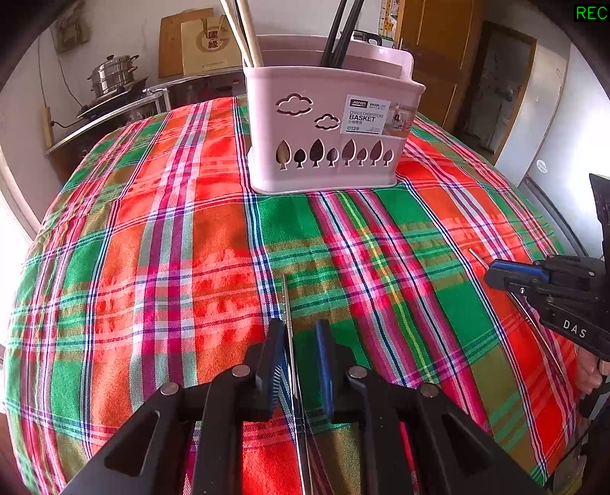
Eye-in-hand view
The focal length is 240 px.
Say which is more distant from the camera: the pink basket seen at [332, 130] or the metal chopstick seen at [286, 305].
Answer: The pink basket.
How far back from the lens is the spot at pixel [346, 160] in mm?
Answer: 186 mm.
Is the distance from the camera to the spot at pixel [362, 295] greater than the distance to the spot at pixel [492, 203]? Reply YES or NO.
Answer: NO.
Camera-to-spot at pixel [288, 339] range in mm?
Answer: 121 mm.
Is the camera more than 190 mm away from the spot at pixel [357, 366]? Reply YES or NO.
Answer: NO.
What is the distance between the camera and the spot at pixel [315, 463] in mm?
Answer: 85 mm.
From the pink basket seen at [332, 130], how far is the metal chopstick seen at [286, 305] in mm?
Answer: 134 mm.
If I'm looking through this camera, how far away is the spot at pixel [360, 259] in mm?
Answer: 158 mm.
